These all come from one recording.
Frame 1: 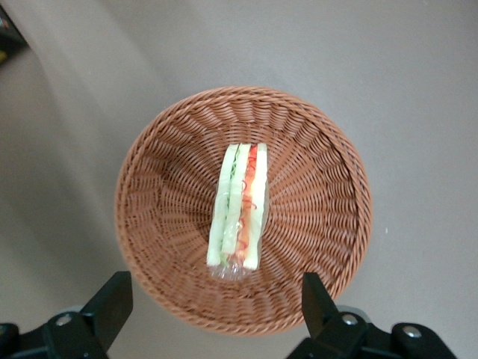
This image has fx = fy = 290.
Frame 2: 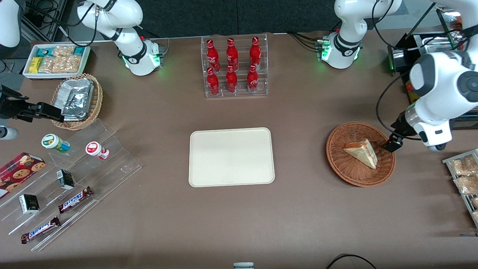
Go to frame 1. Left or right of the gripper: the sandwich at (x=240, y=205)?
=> right
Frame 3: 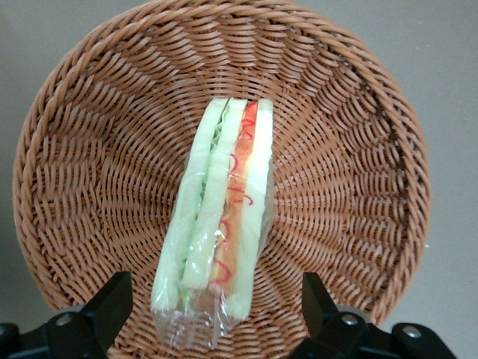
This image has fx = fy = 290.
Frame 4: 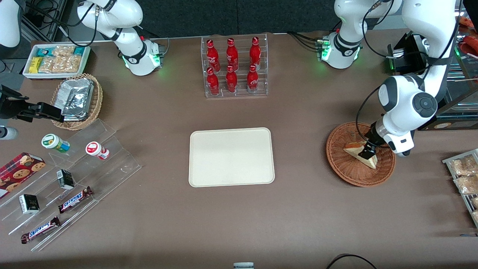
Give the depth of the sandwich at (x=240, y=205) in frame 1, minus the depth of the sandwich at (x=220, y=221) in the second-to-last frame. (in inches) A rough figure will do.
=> 5
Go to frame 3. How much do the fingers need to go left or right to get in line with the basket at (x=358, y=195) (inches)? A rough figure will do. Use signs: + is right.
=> 4
